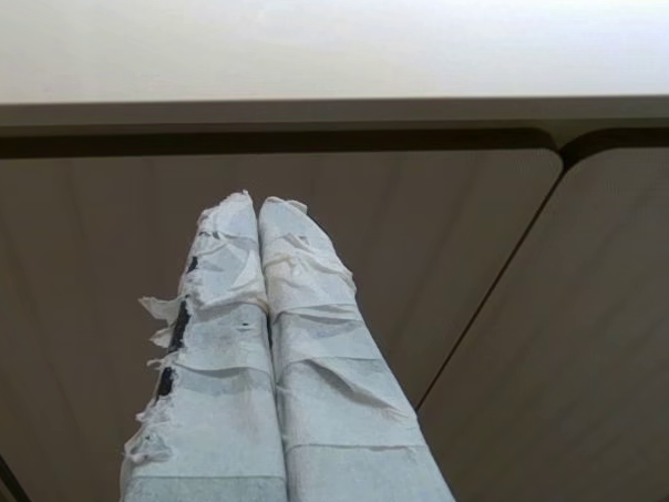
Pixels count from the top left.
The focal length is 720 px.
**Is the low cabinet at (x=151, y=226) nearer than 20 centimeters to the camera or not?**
Nope.

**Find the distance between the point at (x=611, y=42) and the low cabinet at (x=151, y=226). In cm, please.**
Around 26.8 centimeters.

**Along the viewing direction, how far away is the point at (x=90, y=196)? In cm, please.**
Around 38.9 centimeters.

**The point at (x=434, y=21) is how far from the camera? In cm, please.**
Around 40.5 centimeters.

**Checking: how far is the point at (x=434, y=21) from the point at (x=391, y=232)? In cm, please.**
Around 12.4 centimeters.

